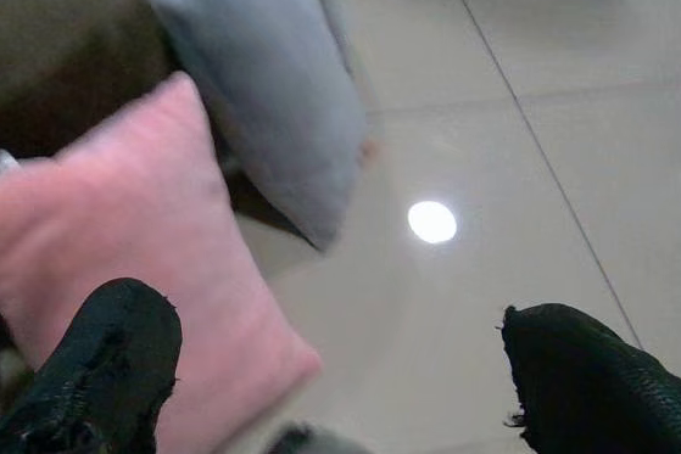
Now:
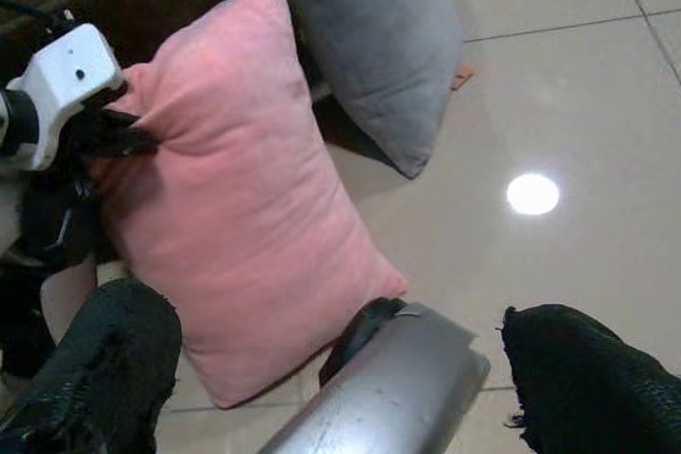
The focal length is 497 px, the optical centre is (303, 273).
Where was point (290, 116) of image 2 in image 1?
[209, 216]
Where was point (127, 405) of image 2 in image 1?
on the gripper
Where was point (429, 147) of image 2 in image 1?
[338, 221]
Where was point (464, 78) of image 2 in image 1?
[368, 153]
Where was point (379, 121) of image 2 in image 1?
[291, 200]
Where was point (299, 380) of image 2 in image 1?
out of view
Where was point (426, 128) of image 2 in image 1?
[335, 205]
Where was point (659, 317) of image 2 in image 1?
hidden
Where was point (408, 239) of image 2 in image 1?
[322, 312]
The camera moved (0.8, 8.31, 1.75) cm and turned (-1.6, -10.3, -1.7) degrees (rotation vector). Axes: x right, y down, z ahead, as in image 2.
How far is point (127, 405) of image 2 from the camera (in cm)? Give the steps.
Same point in image 1: it moves with the camera, so can't triangulate
Depth by eye: about 7.4 cm
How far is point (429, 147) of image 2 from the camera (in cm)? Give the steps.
Same point in image 1: (338, 221)
Lens distortion: small
With the camera's turn undone = (338, 221) rotated by (1.6, 10.3, 1.7) degrees = (432, 208)
Shift in y = 208 - 147 = 61 px
Pixels from centre = 208 - 273 = -65 px
Depth = (focal length * move down - pixels from centre * move ahead) / shift = (497 * 8.31 - (-65) * 1.75) / 61 = (4130.07 - (-113.75)) / 61 = 4243.82 / 61 = 69.6 cm
